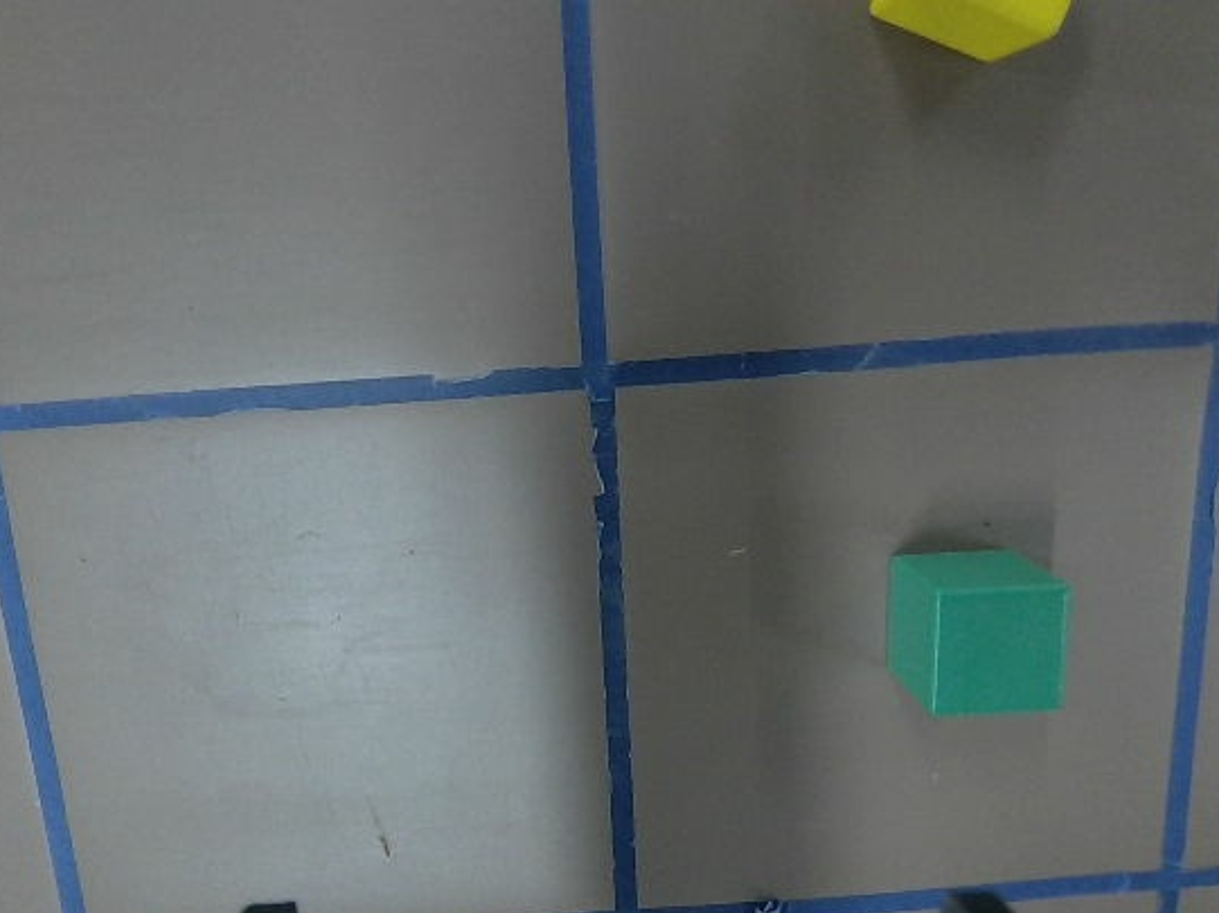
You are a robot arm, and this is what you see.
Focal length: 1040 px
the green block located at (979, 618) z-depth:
15 inches.
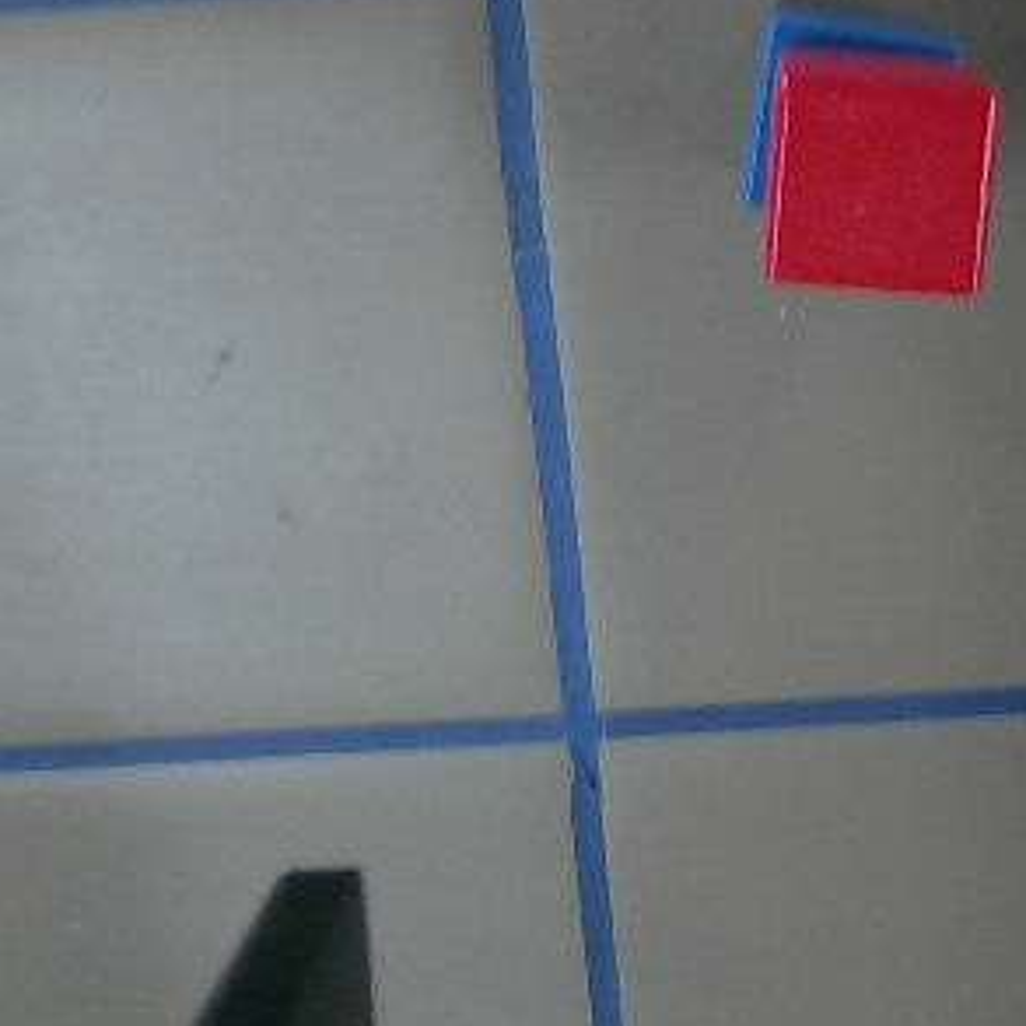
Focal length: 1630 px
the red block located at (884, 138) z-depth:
14 inches.
